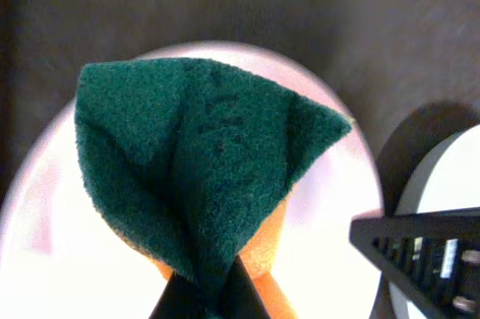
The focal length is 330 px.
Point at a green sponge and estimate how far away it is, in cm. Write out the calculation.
Position in the image: (202, 139)
Edge pixels: (87, 66), (272, 209)
Size in pixels = √((272 − 87)² + (209 − 66)²) = 234 px
True size ≈ 6.4 cm
Distance from the camera = focal length × true size ÷ size in pixels = 330 × 6.4 ÷ 234 = 9.0 cm
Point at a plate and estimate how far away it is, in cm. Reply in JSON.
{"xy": [75, 286], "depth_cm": 14.2}
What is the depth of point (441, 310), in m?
0.15
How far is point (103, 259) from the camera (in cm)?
14.8
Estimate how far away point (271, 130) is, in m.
0.09
